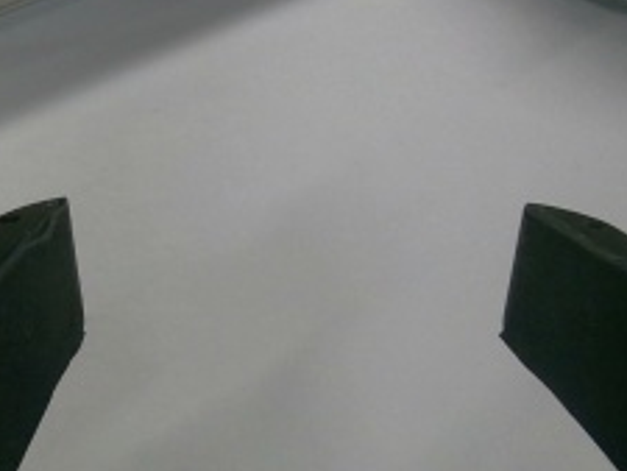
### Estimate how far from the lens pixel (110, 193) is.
It's roughly 195 millimeters from the lens.

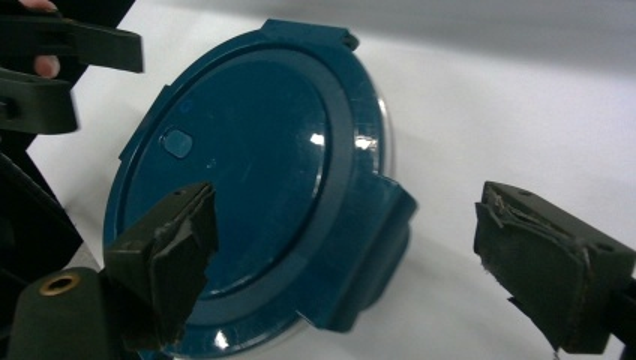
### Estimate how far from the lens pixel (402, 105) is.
It's roughly 188 millimeters from the lens.

